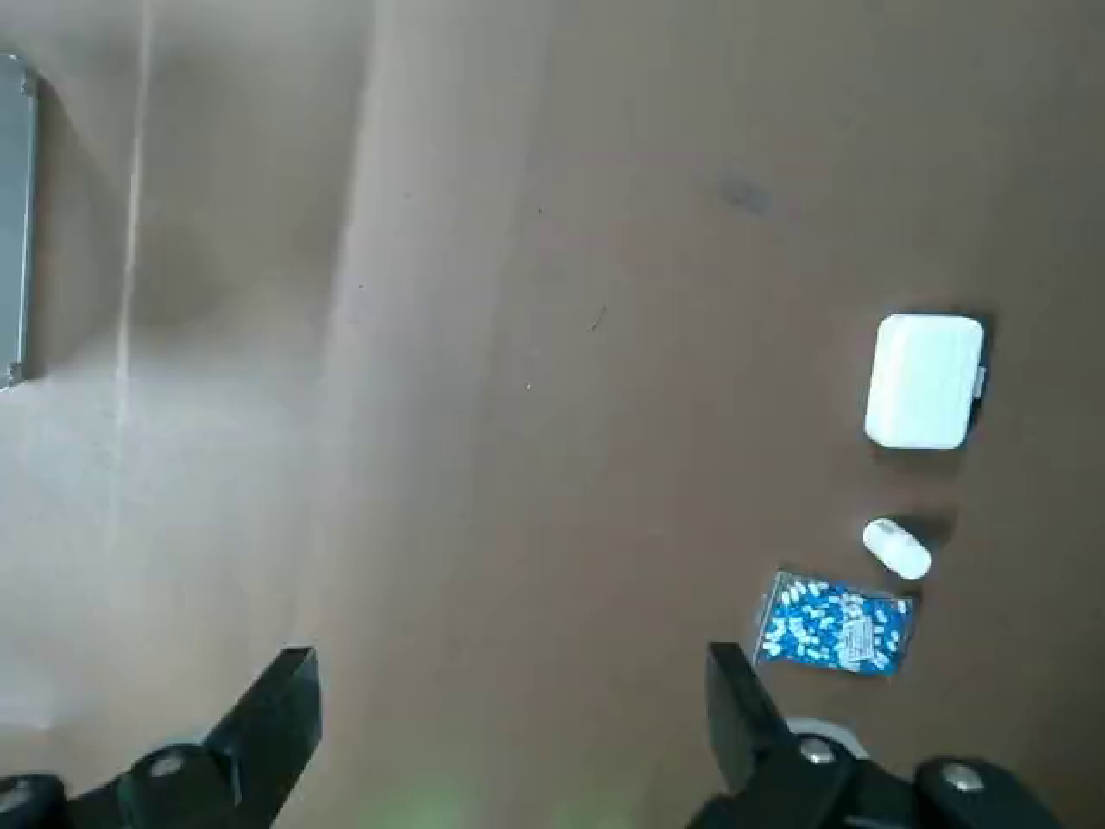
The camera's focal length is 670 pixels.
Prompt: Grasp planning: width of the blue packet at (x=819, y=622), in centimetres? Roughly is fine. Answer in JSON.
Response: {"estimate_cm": 8}

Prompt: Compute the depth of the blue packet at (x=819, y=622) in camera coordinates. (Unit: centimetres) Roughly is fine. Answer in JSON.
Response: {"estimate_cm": 61}

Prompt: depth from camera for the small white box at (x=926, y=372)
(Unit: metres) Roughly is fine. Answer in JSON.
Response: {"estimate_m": 0.53}

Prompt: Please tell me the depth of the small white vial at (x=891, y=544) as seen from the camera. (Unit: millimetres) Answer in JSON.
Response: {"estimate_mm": 561}

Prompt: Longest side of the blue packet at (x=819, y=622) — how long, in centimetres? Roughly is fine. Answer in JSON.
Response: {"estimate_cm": 14}

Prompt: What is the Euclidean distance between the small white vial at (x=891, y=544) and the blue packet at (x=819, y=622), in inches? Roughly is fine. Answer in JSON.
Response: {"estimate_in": 4}

